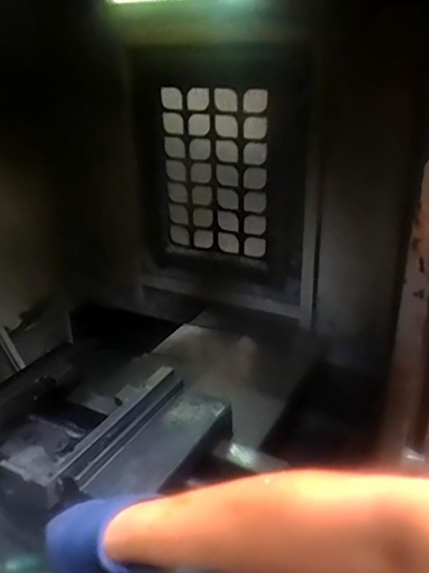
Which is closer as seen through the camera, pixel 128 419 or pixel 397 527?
pixel 397 527

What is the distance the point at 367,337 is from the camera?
63.42 inches

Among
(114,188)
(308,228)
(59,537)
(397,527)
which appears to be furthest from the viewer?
(114,188)

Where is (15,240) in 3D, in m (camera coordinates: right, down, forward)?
(-0.805, -0.187, 2.119)

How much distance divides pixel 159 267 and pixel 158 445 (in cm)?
122.8

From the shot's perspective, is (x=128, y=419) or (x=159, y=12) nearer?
(x=128, y=419)

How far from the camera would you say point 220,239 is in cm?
189.5

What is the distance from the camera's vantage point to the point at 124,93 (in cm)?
182.3

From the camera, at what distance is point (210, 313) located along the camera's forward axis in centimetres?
200.8

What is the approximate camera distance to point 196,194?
1873mm

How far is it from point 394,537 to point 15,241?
6.733 feet

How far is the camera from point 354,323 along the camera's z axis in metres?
1.624

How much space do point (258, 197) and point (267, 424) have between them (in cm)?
75.3

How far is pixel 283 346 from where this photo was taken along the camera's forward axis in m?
1.870

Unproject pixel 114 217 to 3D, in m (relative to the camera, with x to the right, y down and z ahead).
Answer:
(-0.391, -0.271, 2.052)

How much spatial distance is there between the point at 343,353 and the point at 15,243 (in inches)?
53.45

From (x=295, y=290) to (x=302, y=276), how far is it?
6.1 centimetres

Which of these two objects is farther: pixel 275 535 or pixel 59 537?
pixel 59 537

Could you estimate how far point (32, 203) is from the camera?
2100mm

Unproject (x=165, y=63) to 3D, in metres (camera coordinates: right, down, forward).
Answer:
(-0.167, -0.754, 1.755)

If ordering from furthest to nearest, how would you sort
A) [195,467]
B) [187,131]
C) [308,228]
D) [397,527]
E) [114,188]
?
[114,188]
[187,131]
[308,228]
[195,467]
[397,527]

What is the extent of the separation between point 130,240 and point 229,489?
174.5 centimetres

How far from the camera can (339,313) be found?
5.413 ft
